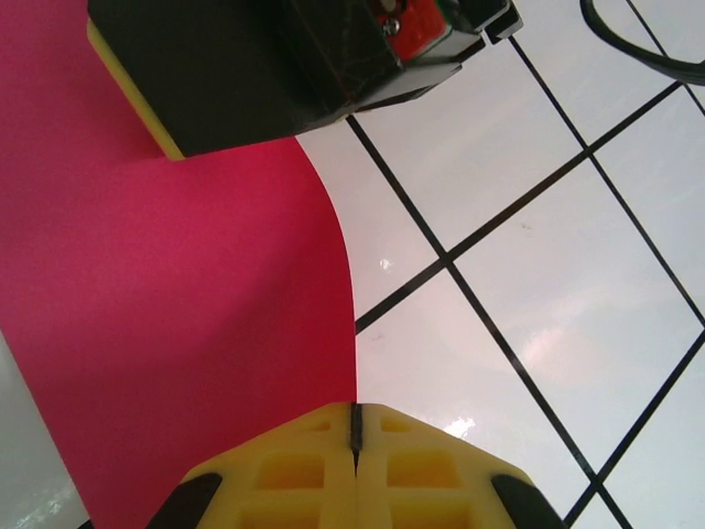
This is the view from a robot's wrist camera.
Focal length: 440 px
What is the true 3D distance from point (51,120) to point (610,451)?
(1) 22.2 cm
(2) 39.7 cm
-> 1
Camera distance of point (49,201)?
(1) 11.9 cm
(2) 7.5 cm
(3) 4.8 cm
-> 1
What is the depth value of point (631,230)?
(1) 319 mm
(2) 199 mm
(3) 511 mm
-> 2
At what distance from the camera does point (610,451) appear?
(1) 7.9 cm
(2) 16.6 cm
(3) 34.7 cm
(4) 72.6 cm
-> 2
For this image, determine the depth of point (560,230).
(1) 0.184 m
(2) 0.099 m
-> 1
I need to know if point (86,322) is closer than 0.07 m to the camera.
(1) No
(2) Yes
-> 1
